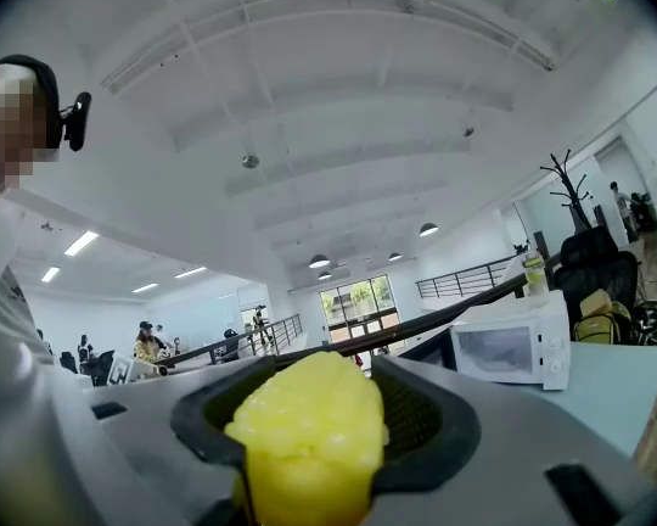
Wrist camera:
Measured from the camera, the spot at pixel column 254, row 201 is 12 ft away.
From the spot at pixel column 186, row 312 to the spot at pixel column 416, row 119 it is 25 ft.
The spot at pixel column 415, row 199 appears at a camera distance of 16 ft.
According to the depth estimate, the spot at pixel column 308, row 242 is 19 ft from the camera.
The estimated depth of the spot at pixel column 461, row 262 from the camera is 16 ft.
